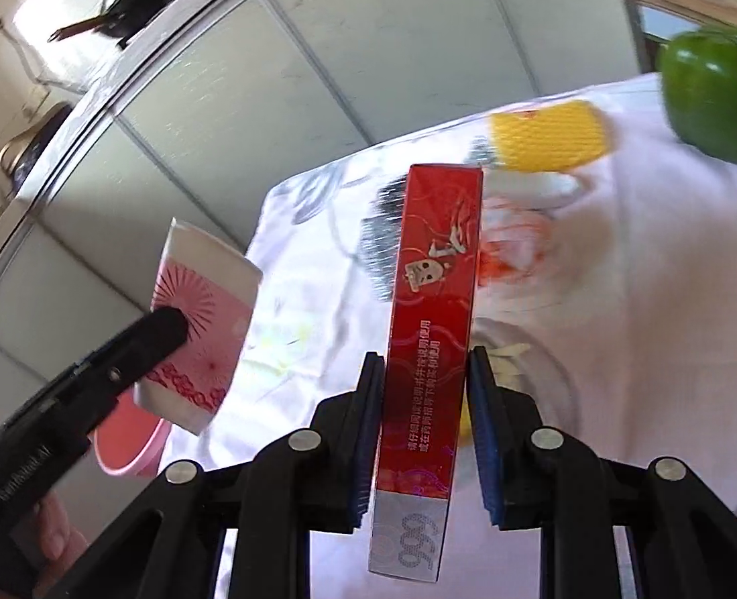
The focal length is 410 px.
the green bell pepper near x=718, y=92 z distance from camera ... 145 mm.
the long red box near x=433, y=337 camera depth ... 118 mm.
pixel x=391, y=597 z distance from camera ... 175 mm.
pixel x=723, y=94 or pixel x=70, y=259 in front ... Pixel x=723, y=94.
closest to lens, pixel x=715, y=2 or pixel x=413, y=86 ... Pixel x=715, y=2.
